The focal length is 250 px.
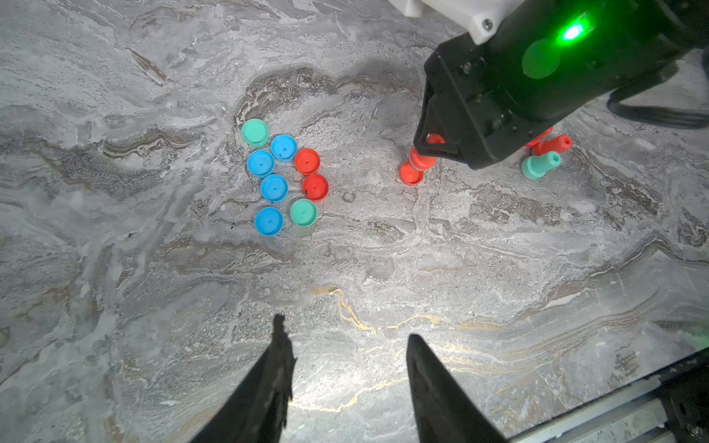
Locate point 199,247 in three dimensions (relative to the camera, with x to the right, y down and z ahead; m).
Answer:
(-0.138, 0.033, 0.229)

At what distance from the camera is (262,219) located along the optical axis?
237 millimetres

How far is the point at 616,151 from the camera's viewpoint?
334 mm

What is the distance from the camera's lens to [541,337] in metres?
0.264

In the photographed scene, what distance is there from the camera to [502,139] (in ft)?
0.440

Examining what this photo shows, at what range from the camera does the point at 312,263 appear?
0.243m

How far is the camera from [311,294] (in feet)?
0.776

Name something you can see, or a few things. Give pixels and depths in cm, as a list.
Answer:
- marble-patterned tabletop (383, 268): 25.3 cm

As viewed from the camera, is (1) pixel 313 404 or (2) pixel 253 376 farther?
(1) pixel 313 404

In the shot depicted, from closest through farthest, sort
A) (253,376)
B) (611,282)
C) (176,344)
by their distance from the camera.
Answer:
(253,376)
(176,344)
(611,282)

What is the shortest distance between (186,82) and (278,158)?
0.123 m

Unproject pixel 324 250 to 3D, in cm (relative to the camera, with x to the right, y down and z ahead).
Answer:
(-2.4, 3.9, 24.7)

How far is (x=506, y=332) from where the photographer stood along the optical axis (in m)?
0.260

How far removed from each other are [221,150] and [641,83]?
0.290 meters

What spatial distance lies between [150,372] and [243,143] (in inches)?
8.01

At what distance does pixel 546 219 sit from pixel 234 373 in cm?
36.4

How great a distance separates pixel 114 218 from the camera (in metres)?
0.222

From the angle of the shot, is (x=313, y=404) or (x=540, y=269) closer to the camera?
(x=313, y=404)
